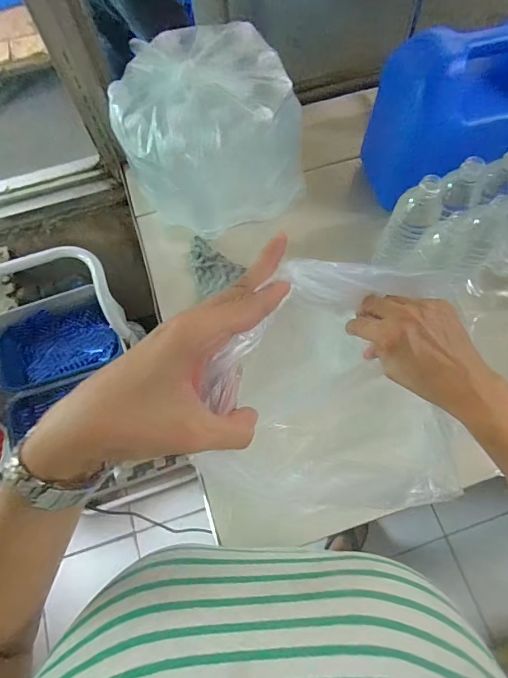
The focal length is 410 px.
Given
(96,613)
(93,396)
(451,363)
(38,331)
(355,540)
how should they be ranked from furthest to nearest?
(355,540) > (38,331) > (451,363) > (96,613) > (93,396)

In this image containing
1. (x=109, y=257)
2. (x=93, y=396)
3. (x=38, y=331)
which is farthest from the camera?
(x=109, y=257)

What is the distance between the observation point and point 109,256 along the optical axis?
1.008 metres

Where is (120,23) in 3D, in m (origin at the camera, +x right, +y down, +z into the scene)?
(-0.438, -1.037, 1.342)

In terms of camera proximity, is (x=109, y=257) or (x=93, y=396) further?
(x=109, y=257)

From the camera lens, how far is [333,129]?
0.854m

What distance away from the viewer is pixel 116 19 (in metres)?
1.335

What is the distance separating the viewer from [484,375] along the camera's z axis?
12.59 inches

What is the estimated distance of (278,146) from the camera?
2.059 feet

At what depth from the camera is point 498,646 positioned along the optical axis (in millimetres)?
1239

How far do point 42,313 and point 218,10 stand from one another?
2.037ft

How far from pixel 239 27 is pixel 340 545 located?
4.290 ft

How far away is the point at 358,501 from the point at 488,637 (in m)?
1.379

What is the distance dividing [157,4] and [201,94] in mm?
1063

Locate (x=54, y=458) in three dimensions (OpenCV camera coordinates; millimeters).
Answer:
(-99, 59, 202)

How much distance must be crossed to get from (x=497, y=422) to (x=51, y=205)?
0.909 m

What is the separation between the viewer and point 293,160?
0.689 metres

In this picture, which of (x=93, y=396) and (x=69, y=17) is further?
(x=69, y=17)

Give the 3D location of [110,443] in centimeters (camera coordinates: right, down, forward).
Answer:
(-7.1, 5.2, 20.3)

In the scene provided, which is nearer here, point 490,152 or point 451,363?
point 451,363

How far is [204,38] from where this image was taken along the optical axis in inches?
23.46

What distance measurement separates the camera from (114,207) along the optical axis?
3.027ft

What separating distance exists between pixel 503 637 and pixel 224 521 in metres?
1.175
